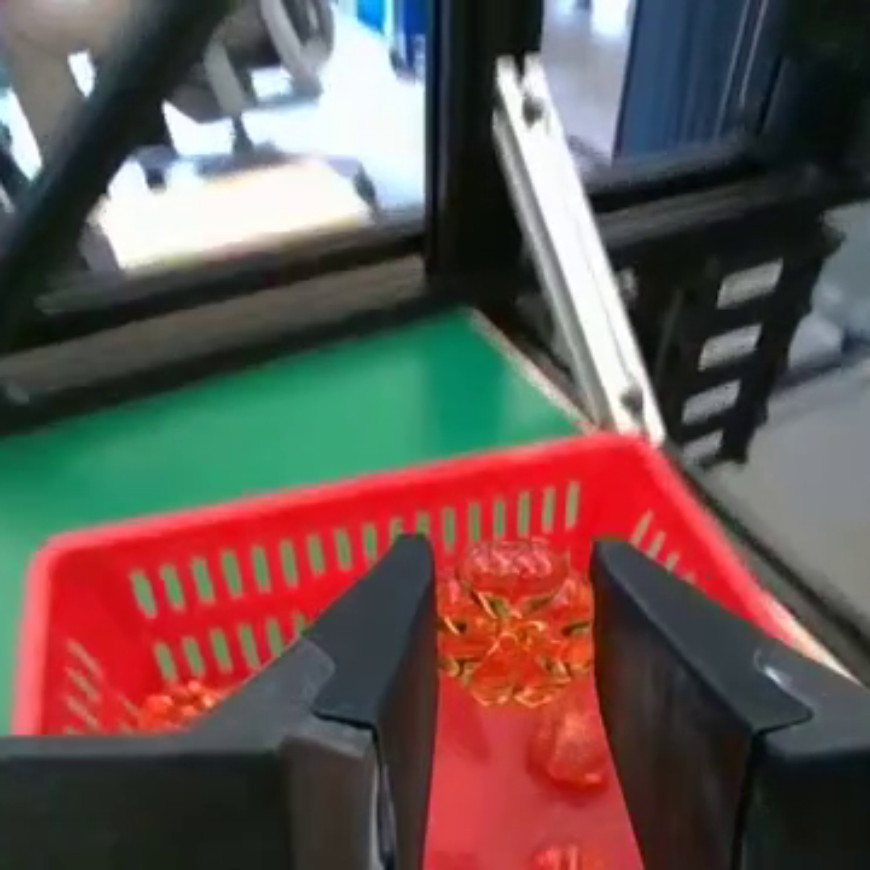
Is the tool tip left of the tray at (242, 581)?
No.
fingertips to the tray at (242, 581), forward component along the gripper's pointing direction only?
About 5.3cm along the axis.
